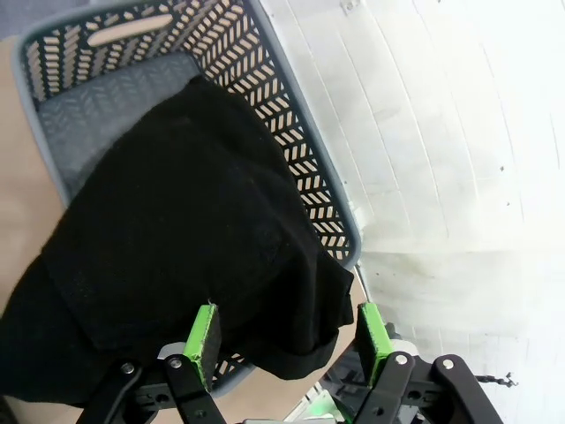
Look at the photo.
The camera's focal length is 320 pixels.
Give the 3D distance separating the point at (63,366) and the point at (423,35). Use a full sentence.

The vector from the point at (63,366) to the point at (423,35) has a length of 139.3 centimeters.

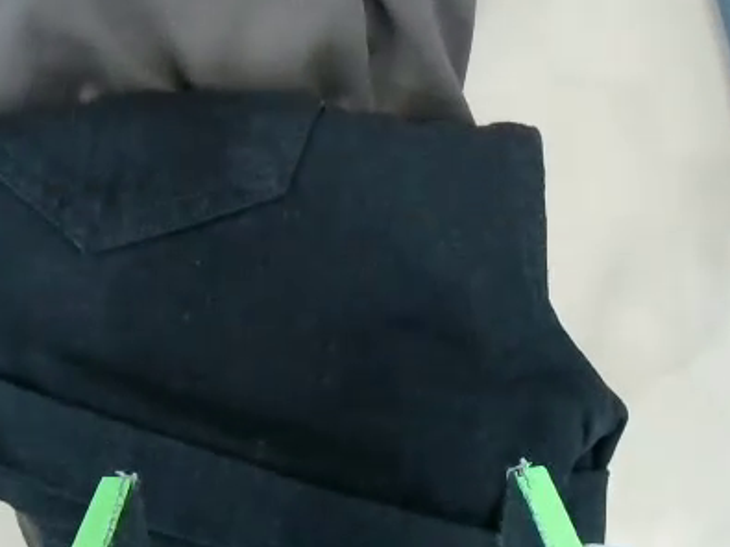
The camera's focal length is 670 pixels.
Give the 3D distance separating the point at (239,359) and the point at (420,87). Use a full sentence.

The vector from the point at (239,359) to the point at (420,87) has a length of 11.2 centimeters.

